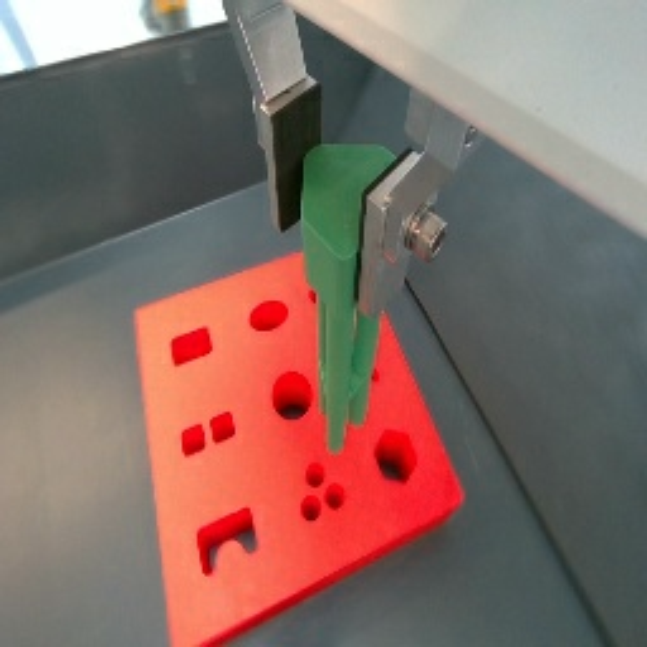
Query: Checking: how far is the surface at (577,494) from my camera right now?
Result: 0.334 metres.
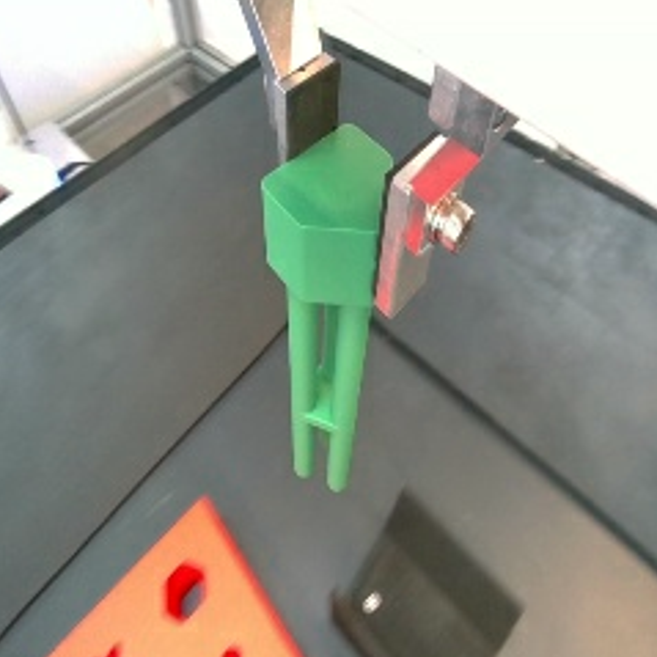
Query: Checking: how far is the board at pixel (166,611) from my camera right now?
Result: 0.342 metres.
